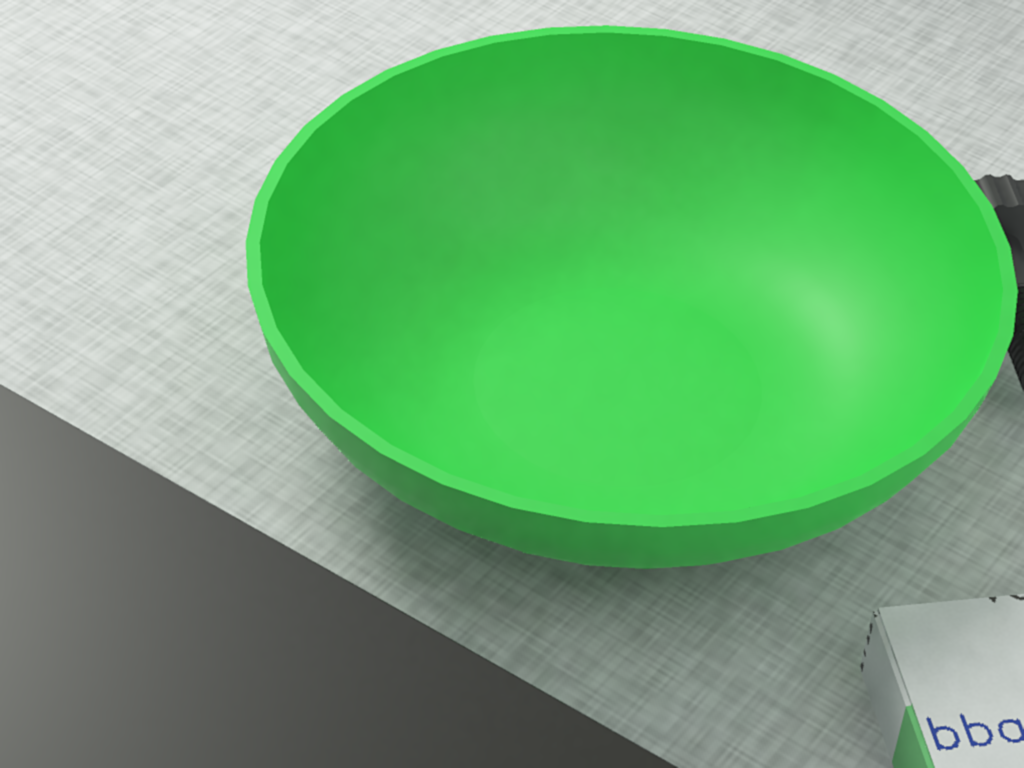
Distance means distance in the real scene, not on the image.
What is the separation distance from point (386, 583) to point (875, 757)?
0.105 meters

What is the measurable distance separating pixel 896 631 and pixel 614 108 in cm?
16.4

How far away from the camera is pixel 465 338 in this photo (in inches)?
20.08

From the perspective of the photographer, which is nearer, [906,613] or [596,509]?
[906,613]

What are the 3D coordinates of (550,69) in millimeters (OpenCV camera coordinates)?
(9, -75, 534)

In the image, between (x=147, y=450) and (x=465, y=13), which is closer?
(x=147, y=450)

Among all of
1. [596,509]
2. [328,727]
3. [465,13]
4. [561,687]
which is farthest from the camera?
[465,13]

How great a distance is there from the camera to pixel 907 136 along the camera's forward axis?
508 millimetres

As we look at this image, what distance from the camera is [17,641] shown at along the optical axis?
0.393 m

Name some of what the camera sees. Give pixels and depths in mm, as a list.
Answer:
- bowl [629, 292]: 524 mm

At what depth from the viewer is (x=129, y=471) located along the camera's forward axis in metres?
0.424

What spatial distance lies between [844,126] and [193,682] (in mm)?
219

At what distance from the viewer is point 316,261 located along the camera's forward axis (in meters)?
0.498

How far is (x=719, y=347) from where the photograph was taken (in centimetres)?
51.2

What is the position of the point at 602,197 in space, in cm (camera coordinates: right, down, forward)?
(2.2, -4.5, 53.8)

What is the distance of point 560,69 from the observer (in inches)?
21.05

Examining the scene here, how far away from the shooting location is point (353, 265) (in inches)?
19.97

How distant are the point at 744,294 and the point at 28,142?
7.30 inches
